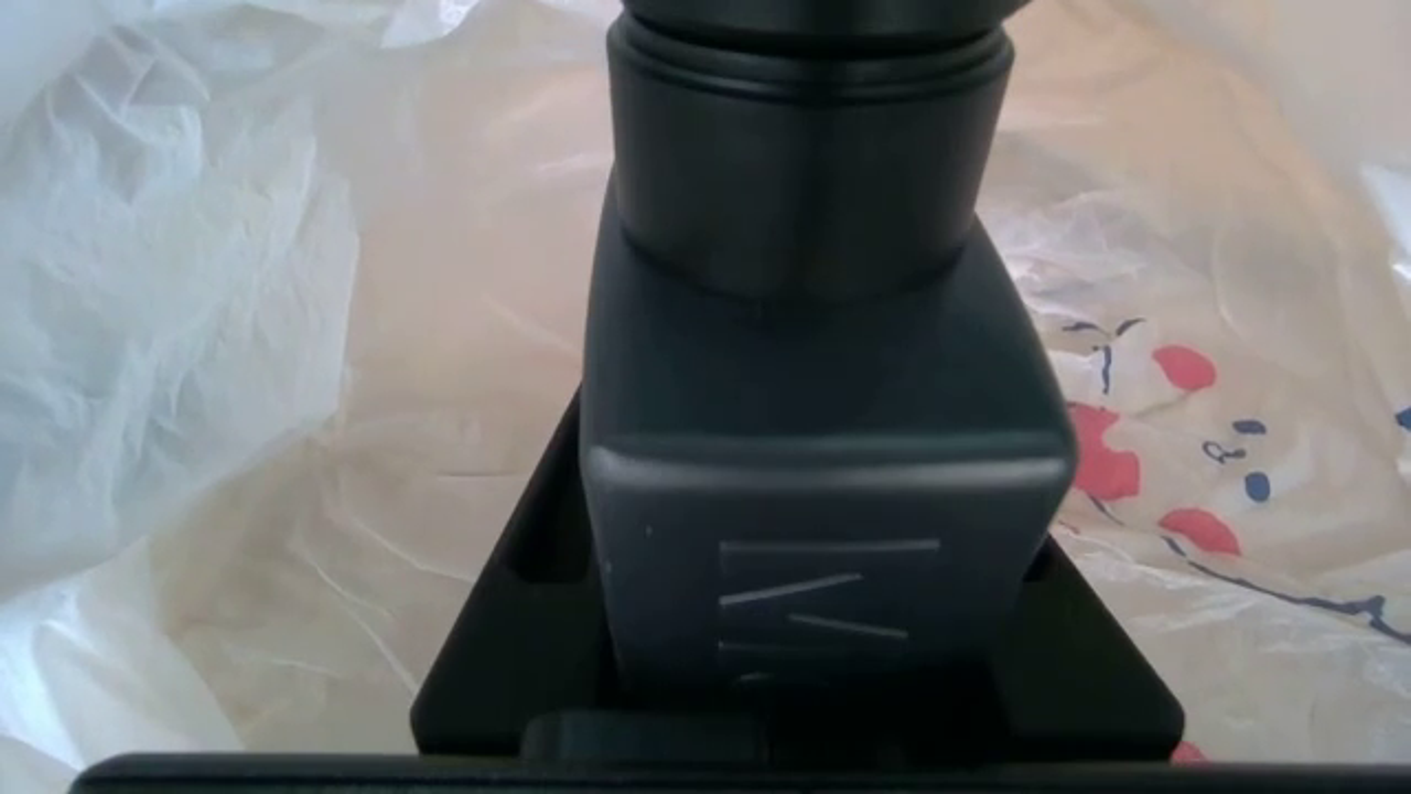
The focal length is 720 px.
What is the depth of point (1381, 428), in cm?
16.1
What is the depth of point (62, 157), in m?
0.076
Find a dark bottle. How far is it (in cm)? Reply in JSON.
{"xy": [830, 437], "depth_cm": 5.3}
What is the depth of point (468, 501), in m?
0.151
